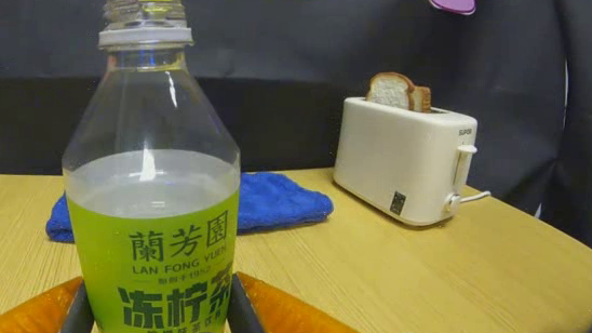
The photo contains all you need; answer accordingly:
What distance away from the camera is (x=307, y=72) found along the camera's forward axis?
0.565 metres

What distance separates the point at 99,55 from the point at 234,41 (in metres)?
0.211

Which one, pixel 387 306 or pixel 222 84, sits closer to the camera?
pixel 387 306

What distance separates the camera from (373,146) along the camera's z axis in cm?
47.4

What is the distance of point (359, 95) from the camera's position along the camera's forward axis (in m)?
0.624

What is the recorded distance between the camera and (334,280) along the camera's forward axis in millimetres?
312

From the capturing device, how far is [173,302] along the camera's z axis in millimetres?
99

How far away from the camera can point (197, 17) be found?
46.5 centimetres

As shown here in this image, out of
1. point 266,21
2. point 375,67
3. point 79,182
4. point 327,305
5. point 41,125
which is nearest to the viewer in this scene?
point 79,182

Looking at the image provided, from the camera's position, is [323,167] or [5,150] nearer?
[5,150]

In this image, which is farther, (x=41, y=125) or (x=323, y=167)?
(x=323, y=167)

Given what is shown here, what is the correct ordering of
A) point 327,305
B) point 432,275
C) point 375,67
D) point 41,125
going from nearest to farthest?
point 327,305 < point 432,275 < point 41,125 < point 375,67

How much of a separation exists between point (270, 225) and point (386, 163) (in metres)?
0.180

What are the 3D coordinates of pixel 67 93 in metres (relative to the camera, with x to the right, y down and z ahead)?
(-0.329, -0.123, 0.414)

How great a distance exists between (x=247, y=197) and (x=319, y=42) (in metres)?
0.328

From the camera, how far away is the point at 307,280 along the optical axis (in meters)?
0.306

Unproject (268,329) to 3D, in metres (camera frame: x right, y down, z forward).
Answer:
(-0.004, 0.062, 0.106)

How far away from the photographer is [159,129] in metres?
0.091

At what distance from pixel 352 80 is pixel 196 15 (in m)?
0.301

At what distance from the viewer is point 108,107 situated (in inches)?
3.45

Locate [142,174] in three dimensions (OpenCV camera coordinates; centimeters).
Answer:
(-4.1, 0.3, 8.7)

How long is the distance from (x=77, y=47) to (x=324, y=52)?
404 mm

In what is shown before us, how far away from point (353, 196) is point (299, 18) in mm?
330
